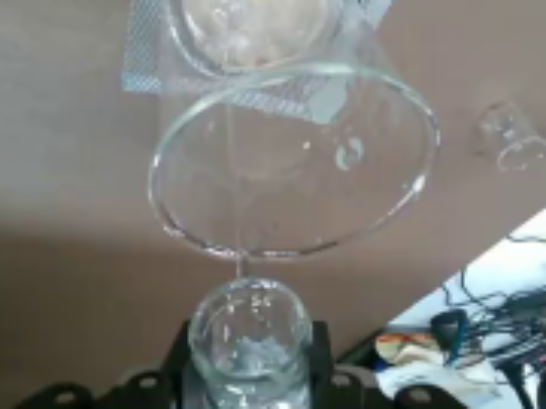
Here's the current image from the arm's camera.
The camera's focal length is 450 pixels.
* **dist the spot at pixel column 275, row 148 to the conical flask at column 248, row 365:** 4 inches.
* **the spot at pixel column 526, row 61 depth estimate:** 17 inches.
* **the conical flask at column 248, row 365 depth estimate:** 5 inches.
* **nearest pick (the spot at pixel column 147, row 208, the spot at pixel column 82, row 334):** The spot at pixel column 147, row 208.
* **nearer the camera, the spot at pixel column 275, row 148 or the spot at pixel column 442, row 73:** The spot at pixel column 275, row 148.
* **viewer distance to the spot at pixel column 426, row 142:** 6 inches.
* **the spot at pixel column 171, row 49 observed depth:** 9 inches.
